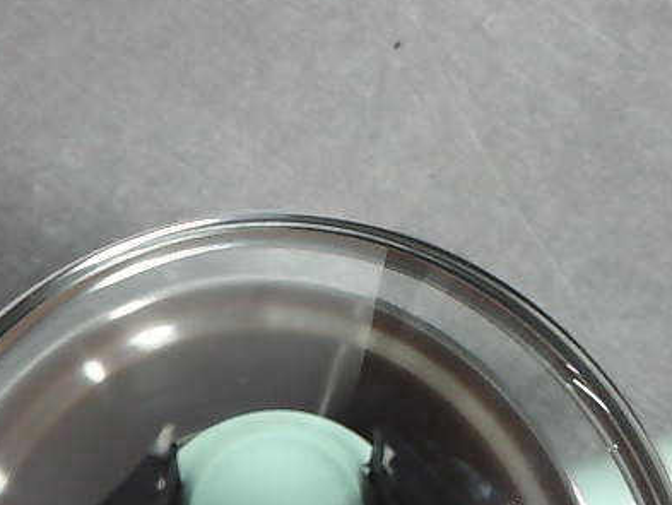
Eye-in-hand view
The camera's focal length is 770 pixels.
(1) Which is the far one, the spot at (506, 461) or the spot at (573, 106)?
A. the spot at (573, 106)
B. the spot at (506, 461)
Solution: A
(2) which one closer to camera, the spot at (666, 242) or the spot at (137, 368)?
A. the spot at (666, 242)
B. the spot at (137, 368)
Solution: B
(3) depth from camera for the spot at (122, 52)
A. 155.2 cm
B. 81.3 cm
C. 42.6 cm
D. 296.5 cm
Solution: C
(4) Checking: how far is the spot at (609, 86) from my camera right now?
A. 200.2 cm
B. 73.0 cm
C. 120.9 cm
D. 44.1 cm
Solution: D
(5) Tell me if the spot at (476, 151) is nearer to the camera than 20 cm.
A. No
B. Yes
Solution: A
(6) Estimate the true distance between the spot at (137, 368) and the spot at (476, 151).
A. 27.4 cm
B. 40.5 cm
Solution: A
(7) Compute the norm of the vector from the spot at (609, 86) to the spot at (122, 52).
A. 26.7 cm
B. 7.8 cm
C. 11.8 cm
D. 17.8 cm
Solution: A
